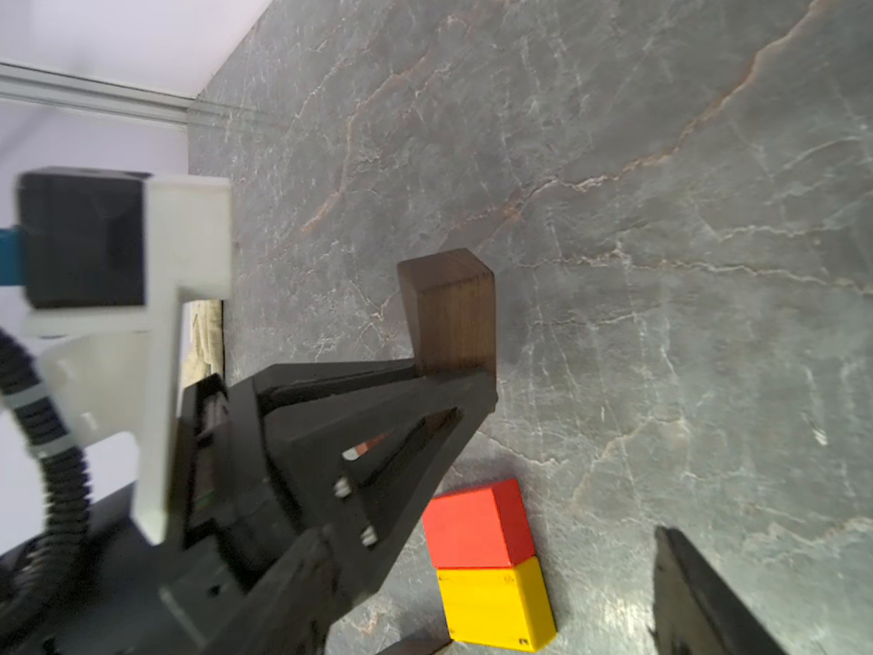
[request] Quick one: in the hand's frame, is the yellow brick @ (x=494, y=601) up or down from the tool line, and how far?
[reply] 4.4 inches down
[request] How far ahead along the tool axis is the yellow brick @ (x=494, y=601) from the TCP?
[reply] 2.6 inches
